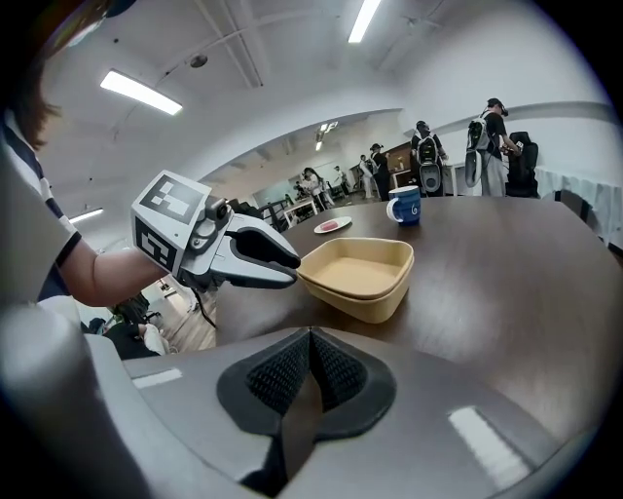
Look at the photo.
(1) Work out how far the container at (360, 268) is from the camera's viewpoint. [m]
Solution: 0.25
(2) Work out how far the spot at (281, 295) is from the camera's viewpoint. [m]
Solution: 0.29
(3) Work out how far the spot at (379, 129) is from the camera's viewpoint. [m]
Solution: 3.09
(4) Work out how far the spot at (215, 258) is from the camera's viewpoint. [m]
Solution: 0.15
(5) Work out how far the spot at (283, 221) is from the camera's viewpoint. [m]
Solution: 3.78
